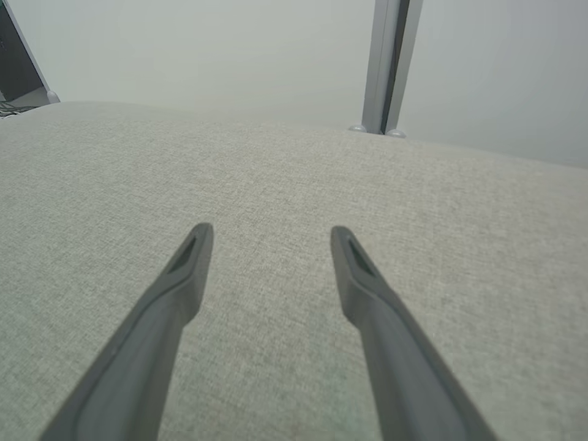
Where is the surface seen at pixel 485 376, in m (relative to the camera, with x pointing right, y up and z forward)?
(0.073, -0.059, 0.117)

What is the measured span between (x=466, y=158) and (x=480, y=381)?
0.199 metres

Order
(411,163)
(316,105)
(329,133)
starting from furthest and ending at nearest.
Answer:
1. (316,105)
2. (329,133)
3. (411,163)

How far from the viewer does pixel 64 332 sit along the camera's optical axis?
0.132 m

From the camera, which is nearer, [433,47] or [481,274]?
[481,274]

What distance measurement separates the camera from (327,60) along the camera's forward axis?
526 mm

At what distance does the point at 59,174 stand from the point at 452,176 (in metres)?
0.319

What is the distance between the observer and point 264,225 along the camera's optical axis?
183mm

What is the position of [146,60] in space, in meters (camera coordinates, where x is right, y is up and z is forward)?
(-0.344, 0.375, 0.668)

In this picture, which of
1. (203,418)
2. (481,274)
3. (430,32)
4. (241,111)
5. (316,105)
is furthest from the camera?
(241,111)

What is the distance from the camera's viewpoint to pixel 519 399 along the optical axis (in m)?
0.110

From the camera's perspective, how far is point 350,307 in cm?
8.7

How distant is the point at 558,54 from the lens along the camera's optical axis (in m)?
0.402

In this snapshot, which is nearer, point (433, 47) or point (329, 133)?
point (329, 133)

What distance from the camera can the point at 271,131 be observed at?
0.306 metres

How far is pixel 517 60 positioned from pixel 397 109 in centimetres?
17.6

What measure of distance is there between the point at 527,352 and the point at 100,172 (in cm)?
29.7

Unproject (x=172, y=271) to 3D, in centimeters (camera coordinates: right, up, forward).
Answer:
(-3.4, -1.4, 8.2)

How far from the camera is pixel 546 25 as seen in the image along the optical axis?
1.279ft

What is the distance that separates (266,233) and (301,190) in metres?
0.048

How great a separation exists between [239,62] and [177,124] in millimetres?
331

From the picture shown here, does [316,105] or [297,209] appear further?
[316,105]

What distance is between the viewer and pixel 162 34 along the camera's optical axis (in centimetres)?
61.2
